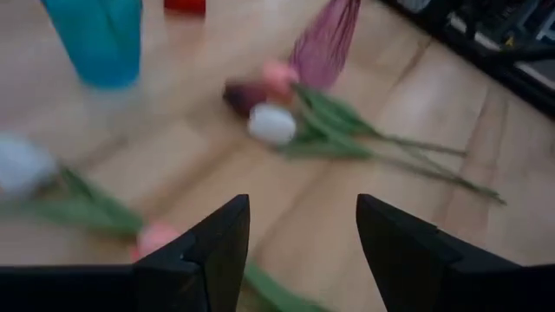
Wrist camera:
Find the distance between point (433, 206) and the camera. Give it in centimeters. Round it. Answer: approx. 31 centimeters
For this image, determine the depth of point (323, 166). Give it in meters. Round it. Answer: approx. 0.29 meters
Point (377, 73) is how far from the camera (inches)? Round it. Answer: approx. 17 inches
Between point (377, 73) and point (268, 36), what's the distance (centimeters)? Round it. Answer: approx. 17 centimeters
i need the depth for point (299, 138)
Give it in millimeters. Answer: approx. 296 millimeters
